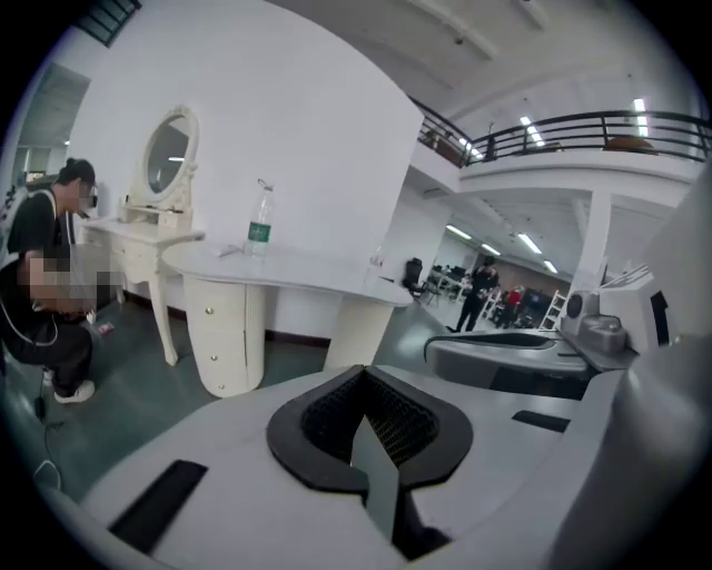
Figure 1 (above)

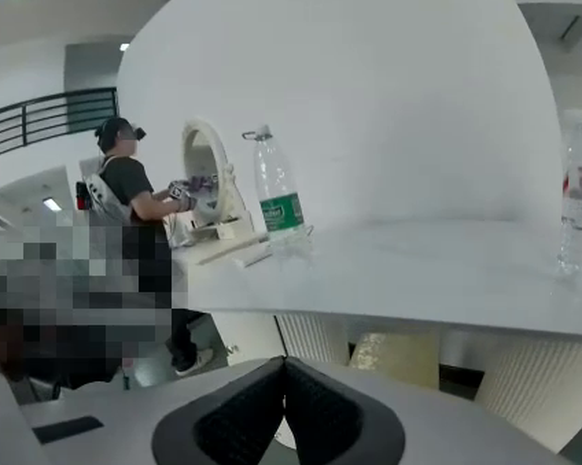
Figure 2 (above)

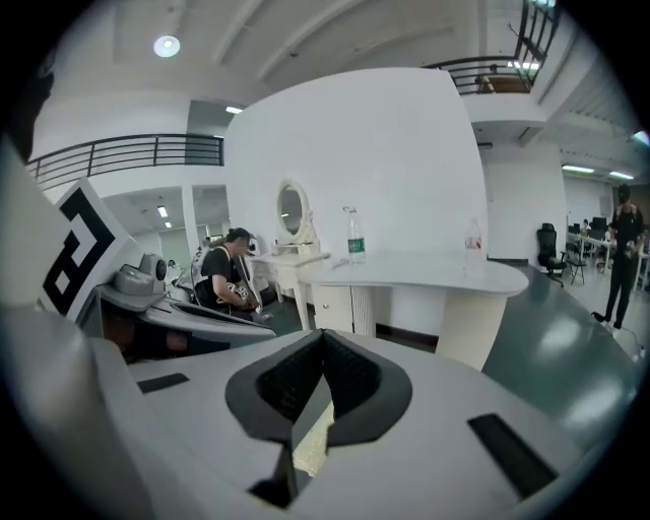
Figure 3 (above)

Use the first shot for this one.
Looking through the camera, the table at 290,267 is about 0.73 m away.
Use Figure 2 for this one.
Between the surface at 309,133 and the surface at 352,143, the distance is 0.19 m.
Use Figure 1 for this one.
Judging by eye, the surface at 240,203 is 0.87 m from the camera.
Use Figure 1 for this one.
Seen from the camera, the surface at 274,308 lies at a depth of 1.16 m.
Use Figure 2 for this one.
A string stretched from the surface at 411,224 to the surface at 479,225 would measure 0.20 m.
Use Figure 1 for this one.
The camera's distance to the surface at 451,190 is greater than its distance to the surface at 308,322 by 1.53 m.
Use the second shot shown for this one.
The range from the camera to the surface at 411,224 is 0.61 m.
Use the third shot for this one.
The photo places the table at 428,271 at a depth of 0.61 m.
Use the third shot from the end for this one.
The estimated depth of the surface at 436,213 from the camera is 4.09 m.
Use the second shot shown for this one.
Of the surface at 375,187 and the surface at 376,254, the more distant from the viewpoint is the surface at 375,187.
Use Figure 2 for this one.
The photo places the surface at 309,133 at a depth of 0.83 m.
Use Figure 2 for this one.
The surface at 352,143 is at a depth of 0.73 m.
